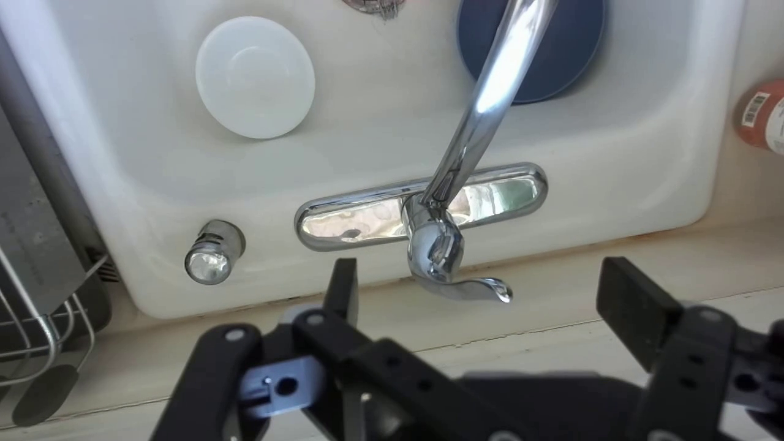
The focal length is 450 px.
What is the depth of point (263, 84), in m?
0.539
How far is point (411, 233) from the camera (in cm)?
37.3
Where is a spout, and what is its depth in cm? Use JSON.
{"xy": [487, 101], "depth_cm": 30.0}
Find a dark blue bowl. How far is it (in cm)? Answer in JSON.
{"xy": [564, 55], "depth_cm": 53.0}
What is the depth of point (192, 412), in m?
0.084
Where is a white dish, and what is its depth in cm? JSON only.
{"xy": [256, 77], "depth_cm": 53.5}
